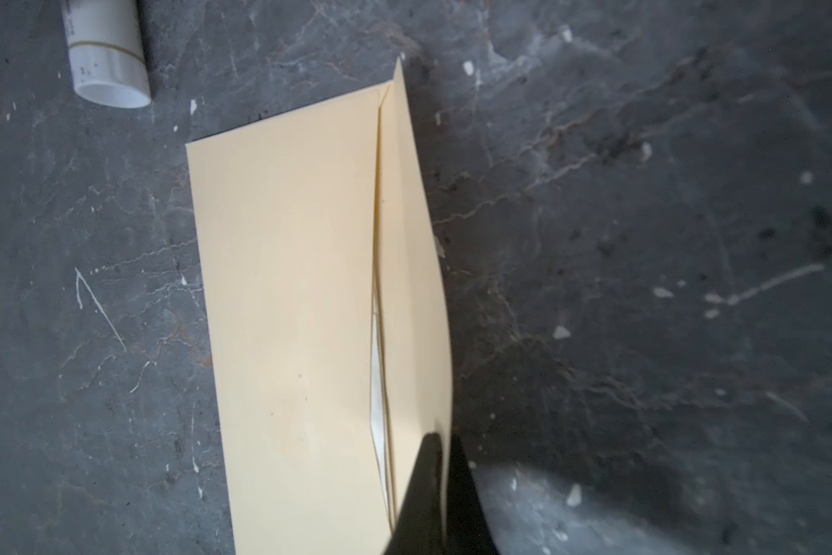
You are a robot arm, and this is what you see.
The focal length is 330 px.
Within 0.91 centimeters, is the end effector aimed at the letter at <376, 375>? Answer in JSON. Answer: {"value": false}
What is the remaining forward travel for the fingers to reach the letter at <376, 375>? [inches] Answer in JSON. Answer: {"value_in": 1.1}
